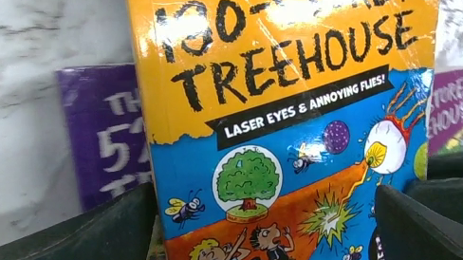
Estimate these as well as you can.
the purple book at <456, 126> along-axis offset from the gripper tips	14.4 centimeters
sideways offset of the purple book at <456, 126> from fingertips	16.3 centimeters right
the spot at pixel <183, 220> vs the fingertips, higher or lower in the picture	lower
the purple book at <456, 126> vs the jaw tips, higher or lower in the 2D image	higher
